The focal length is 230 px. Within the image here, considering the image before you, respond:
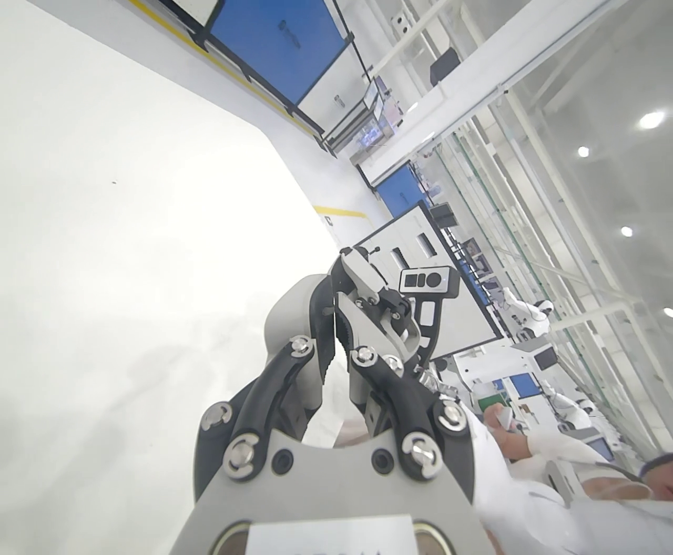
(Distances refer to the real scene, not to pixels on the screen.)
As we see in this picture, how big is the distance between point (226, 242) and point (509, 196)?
193.81 inches

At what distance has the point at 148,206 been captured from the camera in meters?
0.236

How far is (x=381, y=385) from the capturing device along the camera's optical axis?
0.076 metres

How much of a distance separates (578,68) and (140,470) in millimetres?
4362

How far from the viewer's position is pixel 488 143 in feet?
12.025

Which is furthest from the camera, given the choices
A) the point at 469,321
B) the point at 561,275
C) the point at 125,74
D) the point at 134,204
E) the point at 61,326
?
the point at 561,275

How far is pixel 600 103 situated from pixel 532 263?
7.567 feet

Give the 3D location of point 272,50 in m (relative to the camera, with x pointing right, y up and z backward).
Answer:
(-0.492, 2.092, -2.140)

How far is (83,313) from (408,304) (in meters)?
0.251

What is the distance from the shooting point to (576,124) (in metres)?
2.840

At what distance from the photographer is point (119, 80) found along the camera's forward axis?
275 millimetres

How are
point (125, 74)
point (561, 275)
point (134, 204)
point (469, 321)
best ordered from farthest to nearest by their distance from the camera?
point (561, 275)
point (469, 321)
point (125, 74)
point (134, 204)

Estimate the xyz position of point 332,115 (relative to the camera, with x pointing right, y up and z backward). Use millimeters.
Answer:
(97, 2320, -3321)

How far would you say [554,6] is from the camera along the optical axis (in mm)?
1954

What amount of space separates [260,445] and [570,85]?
4425mm

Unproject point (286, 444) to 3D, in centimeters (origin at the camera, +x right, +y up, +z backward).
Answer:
(-1.0, -4.4, -6.2)

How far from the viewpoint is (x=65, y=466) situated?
12.9 cm

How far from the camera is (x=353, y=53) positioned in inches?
103.98

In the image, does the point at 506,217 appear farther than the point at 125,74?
Yes

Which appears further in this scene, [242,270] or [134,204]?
[242,270]

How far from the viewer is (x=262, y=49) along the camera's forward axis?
209.7 centimetres

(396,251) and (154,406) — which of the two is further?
(396,251)

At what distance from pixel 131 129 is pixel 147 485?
0.334 m
